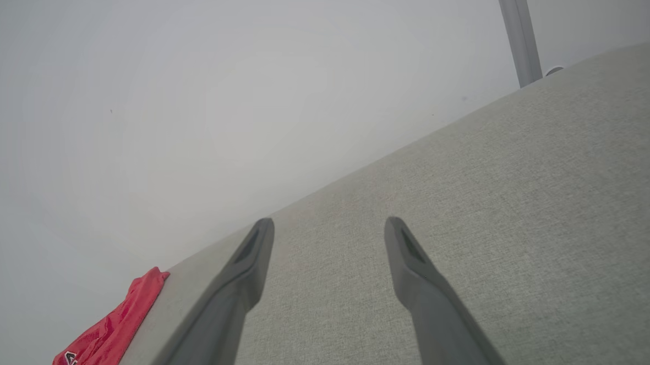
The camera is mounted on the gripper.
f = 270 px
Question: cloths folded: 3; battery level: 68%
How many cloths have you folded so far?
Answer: I have folded 3 cloths so far.

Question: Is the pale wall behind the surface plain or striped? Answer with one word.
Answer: Plain

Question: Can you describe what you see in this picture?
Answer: Two grey gripper fingers reach over a grey textured surface beside a pale wall, with a bunched red cloth at the lower left and a grey post at the upper right.

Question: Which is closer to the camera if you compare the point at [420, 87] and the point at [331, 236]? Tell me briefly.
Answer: Going with the point at [331, 236].

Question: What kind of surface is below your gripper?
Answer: A grey, fabric-like surface

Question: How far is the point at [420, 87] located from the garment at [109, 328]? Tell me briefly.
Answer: Around 72.6 centimeters.

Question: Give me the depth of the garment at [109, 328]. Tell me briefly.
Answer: Somewhere near 46.7 centimeters.

